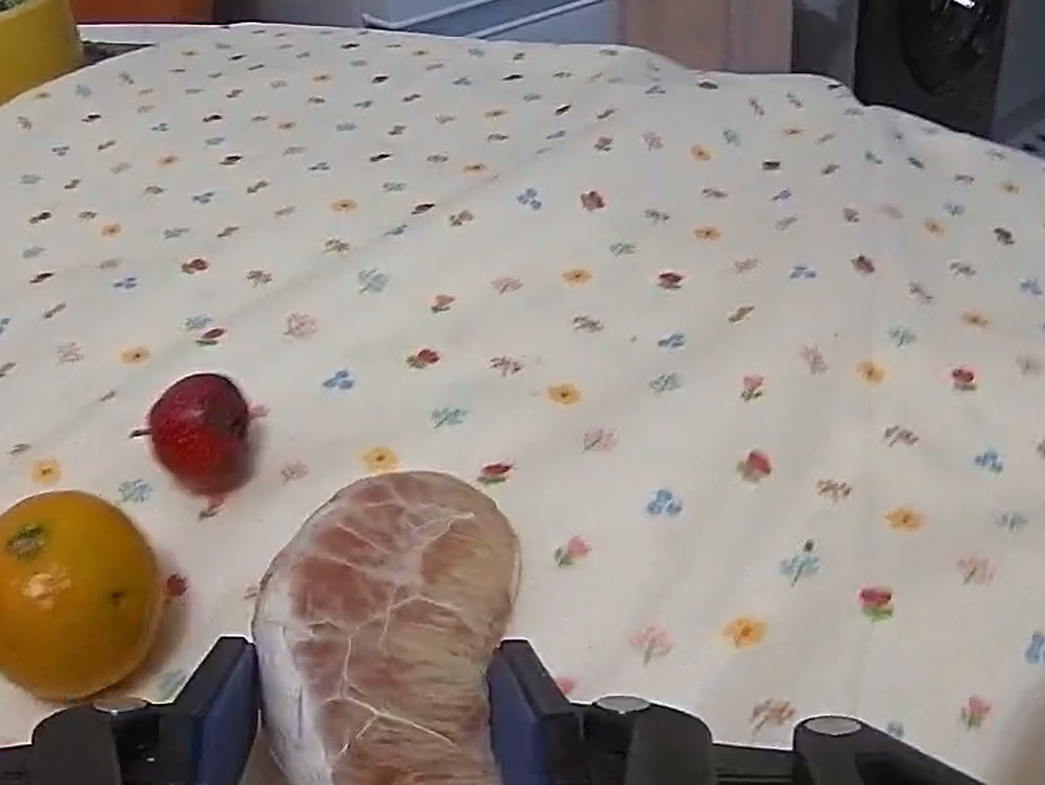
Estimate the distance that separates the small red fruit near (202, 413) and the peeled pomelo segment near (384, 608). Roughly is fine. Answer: My estimate is 8 cm.
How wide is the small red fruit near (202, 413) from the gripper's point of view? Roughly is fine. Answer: The small red fruit near (202, 413): about 2 cm.
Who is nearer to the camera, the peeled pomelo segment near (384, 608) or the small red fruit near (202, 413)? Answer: Pretty sure it's the peeled pomelo segment.
